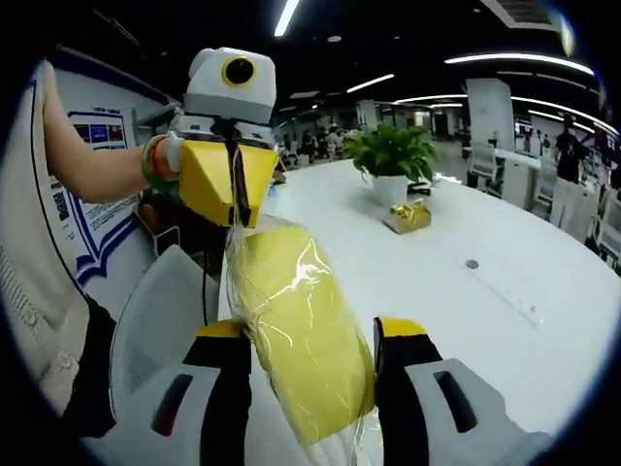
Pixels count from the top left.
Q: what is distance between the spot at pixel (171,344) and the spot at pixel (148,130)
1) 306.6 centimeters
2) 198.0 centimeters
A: 1
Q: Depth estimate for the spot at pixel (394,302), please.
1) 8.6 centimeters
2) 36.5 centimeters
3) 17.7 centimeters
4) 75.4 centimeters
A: 2
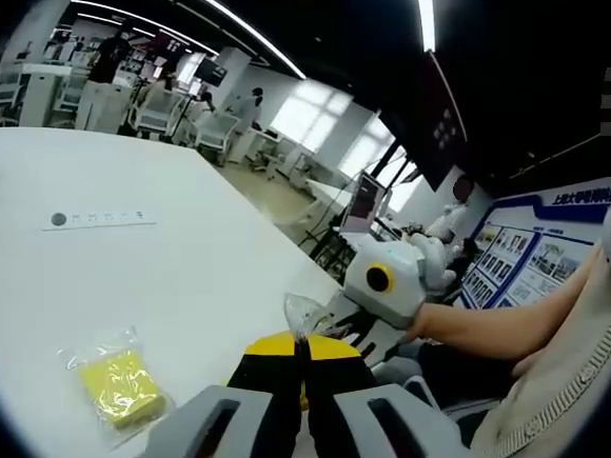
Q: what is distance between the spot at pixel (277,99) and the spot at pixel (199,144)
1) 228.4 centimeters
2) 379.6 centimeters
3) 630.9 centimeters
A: 2
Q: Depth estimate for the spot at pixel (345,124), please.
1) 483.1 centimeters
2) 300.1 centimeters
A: 1
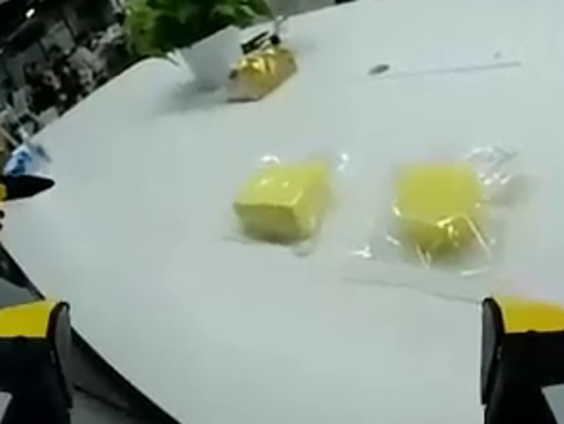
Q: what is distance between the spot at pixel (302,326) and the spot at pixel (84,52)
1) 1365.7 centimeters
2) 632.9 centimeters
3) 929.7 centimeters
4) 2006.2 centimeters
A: 2
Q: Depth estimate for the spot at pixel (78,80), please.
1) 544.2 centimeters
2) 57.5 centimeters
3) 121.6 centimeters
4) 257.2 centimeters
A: 1
